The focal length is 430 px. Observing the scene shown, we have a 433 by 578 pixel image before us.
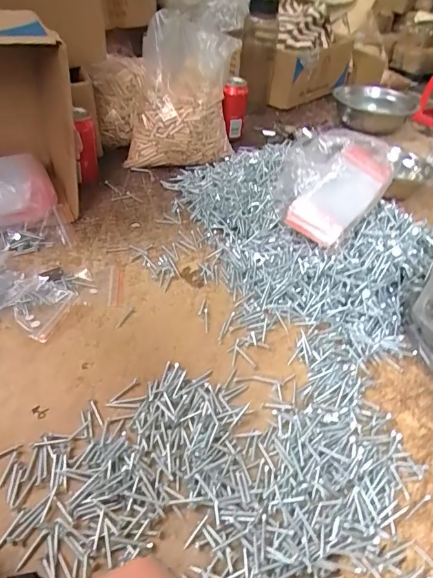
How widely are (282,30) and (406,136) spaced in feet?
1.428

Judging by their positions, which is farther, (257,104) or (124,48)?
(124,48)

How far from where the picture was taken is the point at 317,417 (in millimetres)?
407

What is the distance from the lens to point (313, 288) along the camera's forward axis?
1.791 feet

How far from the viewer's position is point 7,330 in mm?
475

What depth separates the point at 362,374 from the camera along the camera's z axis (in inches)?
18.68

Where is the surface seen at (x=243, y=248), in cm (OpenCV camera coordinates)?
(3.8, -5.7, 60.3)

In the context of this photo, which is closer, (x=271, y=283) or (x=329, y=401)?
(x=329, y=401)

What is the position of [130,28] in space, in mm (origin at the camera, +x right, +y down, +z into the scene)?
(-241, -733, 1203)

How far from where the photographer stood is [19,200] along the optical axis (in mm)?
582

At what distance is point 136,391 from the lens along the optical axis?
434mm

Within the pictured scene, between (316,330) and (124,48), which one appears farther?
(124,48)

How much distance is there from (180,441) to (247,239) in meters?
0.322

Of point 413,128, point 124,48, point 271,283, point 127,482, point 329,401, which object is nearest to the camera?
point 127,482

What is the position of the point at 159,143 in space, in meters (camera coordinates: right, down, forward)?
(-0.103, -0.263, 0.773)

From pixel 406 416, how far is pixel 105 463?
0.308m

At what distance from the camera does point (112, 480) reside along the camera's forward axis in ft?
1.169

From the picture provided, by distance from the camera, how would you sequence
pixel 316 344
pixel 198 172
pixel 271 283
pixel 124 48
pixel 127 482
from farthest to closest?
pixel 124 48 > pixel 198 172 > pixel 271 283 > pixel 316 344 > pixel 127 482

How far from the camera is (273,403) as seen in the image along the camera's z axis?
1.428ft

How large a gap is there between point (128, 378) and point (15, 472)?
12.9 cm

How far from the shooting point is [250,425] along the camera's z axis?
1.386ft

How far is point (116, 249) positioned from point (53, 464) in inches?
12.36

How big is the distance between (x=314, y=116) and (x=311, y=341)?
0.834 m
